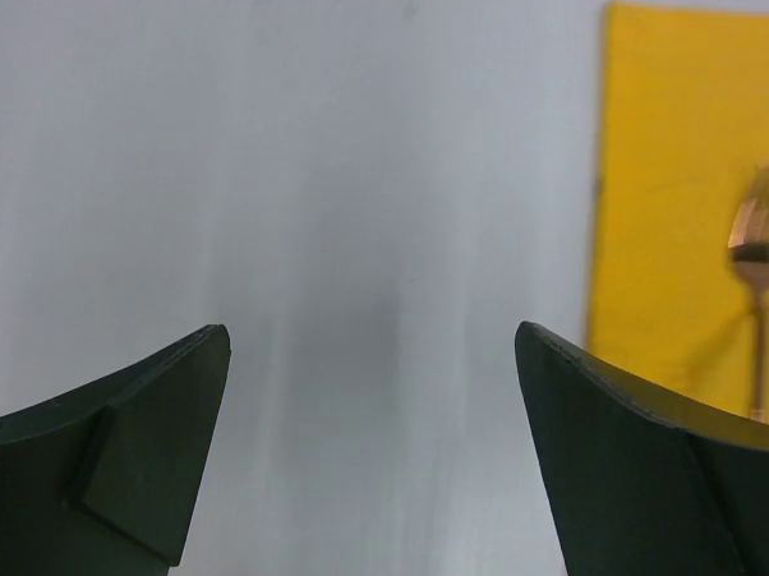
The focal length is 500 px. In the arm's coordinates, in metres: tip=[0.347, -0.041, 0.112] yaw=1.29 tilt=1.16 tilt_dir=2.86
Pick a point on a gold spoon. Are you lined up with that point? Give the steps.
Gold spoon: pixel (747, 235)
Going straight down, the gripper lands at: (371, 368)
Offset right in the image ~ 0.181 m
Offset up in the image ~ 0.061 m
Image right, in the arm's axes = (cos(yaw), sin(yaw)) = (cos(1.29), sin(1.29)) = (0.277, 0.961)
Image up, in the arm's axes = (-sin(yaw), cos(yaw)) = (-0.961, 0.277)
Move = offset right * image right + offset up * image up = 0.181 * (0.277, 0.961) + 0.061 * (-0.961, 0.277) = (-0.008, 0.191) m
Goal = tip + move = (0.347, -0.041) + (-0.008, 0.191) = (0.339, 0.150) m
Length of the move = sqrt((-0.008)**2 + 0.191**2) = 0.191 m
Lined up (within 0.02 m)? 0.191 >= 0.02, so no
